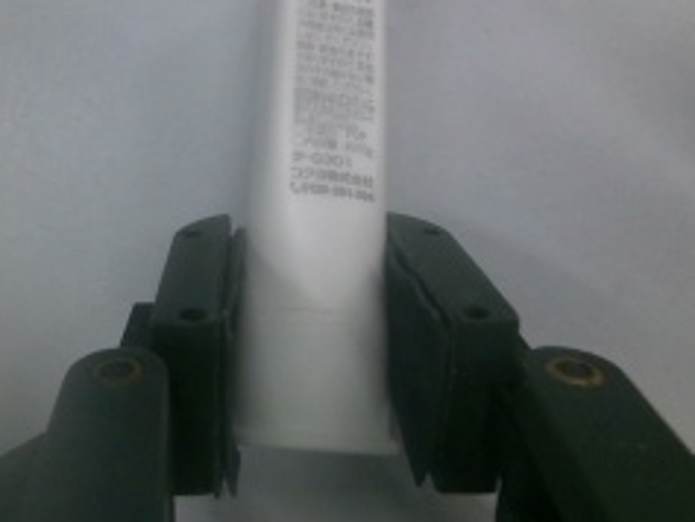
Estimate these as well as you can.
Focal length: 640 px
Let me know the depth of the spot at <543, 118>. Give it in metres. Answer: Maybe 0.126 m.
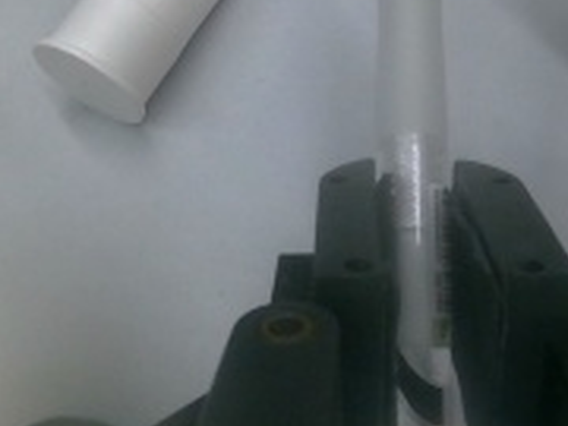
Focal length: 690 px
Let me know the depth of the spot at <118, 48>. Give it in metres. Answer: Maybe 0.144 m.
